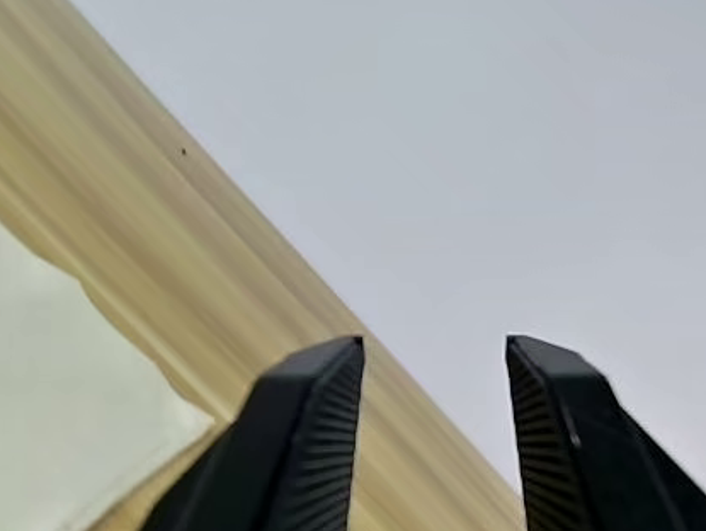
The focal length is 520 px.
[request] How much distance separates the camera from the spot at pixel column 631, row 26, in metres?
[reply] Close to 0.561 m.
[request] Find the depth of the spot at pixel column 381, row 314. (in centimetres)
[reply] Approximately 62.4 cm.
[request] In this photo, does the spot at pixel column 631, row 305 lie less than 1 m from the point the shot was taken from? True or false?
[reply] true
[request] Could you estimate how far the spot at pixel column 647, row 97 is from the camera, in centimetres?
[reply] That's 56.7 cm.
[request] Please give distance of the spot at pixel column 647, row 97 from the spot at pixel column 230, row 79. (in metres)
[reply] About 0.465 m apart.
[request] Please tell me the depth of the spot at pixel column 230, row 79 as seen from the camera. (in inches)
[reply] I'd say 24.3 in.
